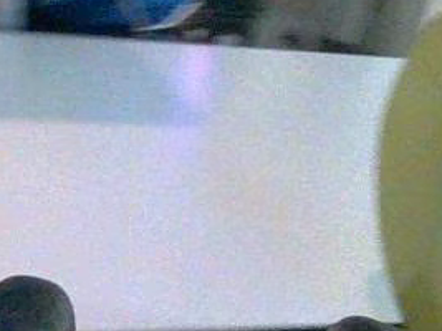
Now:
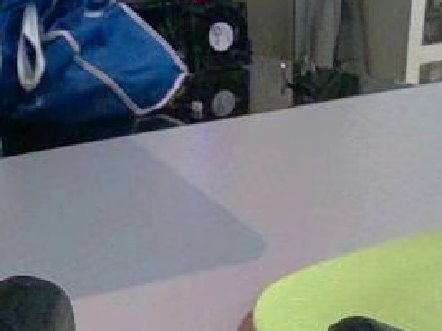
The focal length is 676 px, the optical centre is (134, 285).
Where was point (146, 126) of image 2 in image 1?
[152, 38]
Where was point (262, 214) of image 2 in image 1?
[211, 110]
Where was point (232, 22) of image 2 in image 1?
out of view
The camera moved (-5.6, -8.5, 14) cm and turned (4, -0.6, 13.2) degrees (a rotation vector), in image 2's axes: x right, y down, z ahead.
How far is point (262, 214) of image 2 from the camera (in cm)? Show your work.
Match in image 1: (211, 110)
Lens distortion: small
Without the rotation = (211, 110) rotated by (-4, 0.6, -13.2) degrees = (181, 146)
Disparity in x = 181 - 262 = -81 px
Pixels from centre = 181 - 134 = 47 px
Depth = (focal length · move right - pixels from centre · move ahead) / disparity = (676 · (-5.6) - 47 · 14) / (-81) = (-3785.6 - 658) / (-81) = -4443.6 / (-81) = 54.9 cm
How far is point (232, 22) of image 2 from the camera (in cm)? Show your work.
Match in image 1: out of view, so can't triangulate
Depth by eye ≈ 113.3 cm
